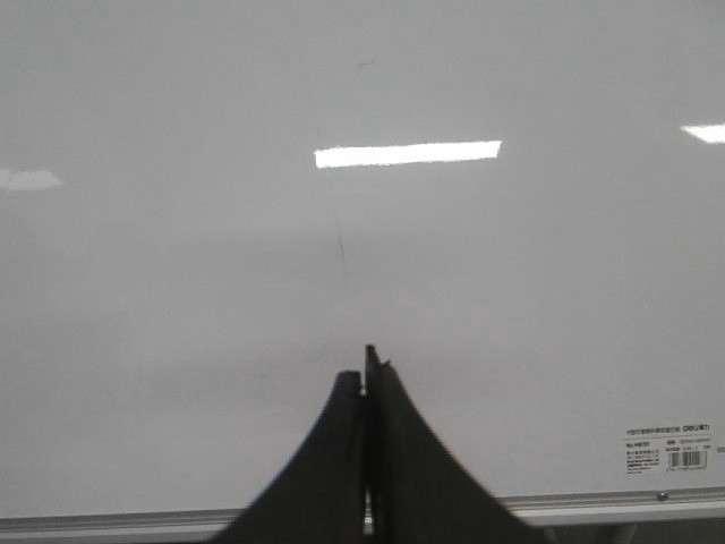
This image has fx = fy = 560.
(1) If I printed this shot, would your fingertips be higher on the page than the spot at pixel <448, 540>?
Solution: yes
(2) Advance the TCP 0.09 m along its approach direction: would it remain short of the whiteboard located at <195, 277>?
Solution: yes
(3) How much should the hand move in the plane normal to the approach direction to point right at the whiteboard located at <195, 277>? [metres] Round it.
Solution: 0.09 m to the left, then 0.05 m down
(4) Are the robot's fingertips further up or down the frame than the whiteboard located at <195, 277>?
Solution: down
